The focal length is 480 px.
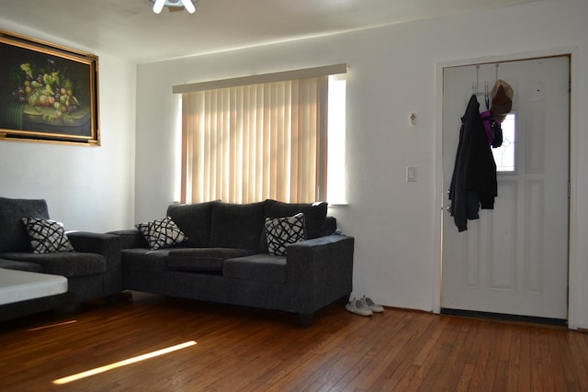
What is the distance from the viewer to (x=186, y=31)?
433cm

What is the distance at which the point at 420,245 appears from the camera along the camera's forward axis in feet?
13.0

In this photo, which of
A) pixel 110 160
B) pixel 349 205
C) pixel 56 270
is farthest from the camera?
pixel 110 160

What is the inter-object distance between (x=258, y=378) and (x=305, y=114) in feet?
8.51

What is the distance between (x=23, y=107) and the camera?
4.30 meters

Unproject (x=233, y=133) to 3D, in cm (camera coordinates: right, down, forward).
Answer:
(-60, -62, 484)

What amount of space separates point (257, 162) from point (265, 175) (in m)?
0.16

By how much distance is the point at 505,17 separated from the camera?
369 cm

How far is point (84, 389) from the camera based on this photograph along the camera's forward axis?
7.75 feet

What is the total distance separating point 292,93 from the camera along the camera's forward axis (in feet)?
14.8

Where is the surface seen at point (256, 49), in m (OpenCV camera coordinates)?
(-0.36, -1.44, 4.74)

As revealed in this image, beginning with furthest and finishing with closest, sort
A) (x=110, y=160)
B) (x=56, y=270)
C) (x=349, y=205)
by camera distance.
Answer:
(x=110, y=160), (x=349, y=205), (x=56, y=270)

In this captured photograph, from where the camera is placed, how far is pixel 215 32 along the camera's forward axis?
4.34 meters

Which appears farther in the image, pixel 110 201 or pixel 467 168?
pixel 110 201

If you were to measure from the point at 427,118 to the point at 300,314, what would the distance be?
1.87 metres

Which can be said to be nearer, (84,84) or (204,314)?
(204,314)

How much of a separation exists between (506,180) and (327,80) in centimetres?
174

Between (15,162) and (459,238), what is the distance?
152 inches

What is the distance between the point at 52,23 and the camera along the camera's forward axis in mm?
4188

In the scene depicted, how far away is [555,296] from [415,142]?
156 cm

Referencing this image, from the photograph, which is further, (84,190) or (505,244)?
(84,190)

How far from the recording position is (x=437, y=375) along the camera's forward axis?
8.51 ft

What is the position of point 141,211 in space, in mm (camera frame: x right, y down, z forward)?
(-1708, 175, 5441)
